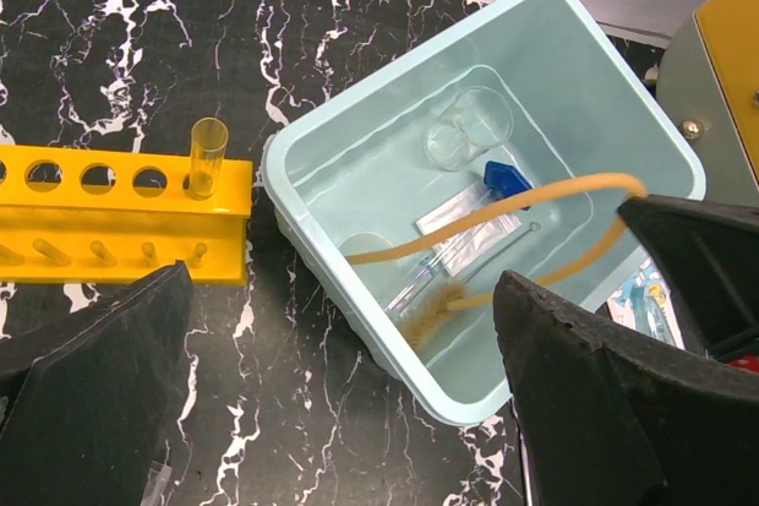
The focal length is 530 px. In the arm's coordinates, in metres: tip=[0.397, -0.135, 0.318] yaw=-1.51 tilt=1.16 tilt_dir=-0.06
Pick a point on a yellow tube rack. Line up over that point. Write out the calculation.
Yellow tube rack: pixel (15, 229)
Going straight down, the gripper lands at: (240, 334)
Offset right in the picture ≈ -0.167 m
Offset up in the picture ≈ 0.069 m
Picture right, in the arm's axes = (cos(yaw), sin(yaw)) = (cos(-1.51), sin(-1.51)) = (0.061, -0.998)
Picture up, in the arm's axes = (-sin(yaw), cos(yaw)) = (0.998, 0.061)
Move = offset right * picture right + offset up * picture up = -0.167 * (0.061, -0.998) + 0.069 * (0.998, 0.061) = (0.059, 0.171) m
New position = tip + move = (0.397, -0.135) + (0.059, 0.171) = (0.456, 0.036) m
Distance to move = sqrt(0.059^2 + 0.171^2) = 0.181 m
Lined up already (within 0.02 m)? 0.181 >= 0.02, so no
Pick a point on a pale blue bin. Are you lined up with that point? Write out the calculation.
Pale blue bin: pixel (354, 181)
Going straight down, the gripper lands at: (240, 334)
Offset right in the picture ≈ 0.092 m
Offset up in the picture ≈ 0.136 m
Picture right, in the arm's axes = (cos(yaw), sin(yaw)) = (cos(-1.51), sin(-1.51)) = (0.061, -0.998)
Picture up, in the arm's axes = (-sin(yaw), cos(yaw)) = (0.998, 0.061)
Move = offset right * picture right + offset up * picture up = 0.092 * (0.061, -0.998) + 0.136 * (0.998, 0.061) = (0.141, -0.084) m
New position = tip + move = (0.397, -0.135) + (0.141, -0.084) = (0.538, -0.219) m
Distance to move = sqrt(0.141^2 + (-0.084)^2) = 0.164 m
Lined up (within 0.02 m)? 0.164 >= 0.02, so no
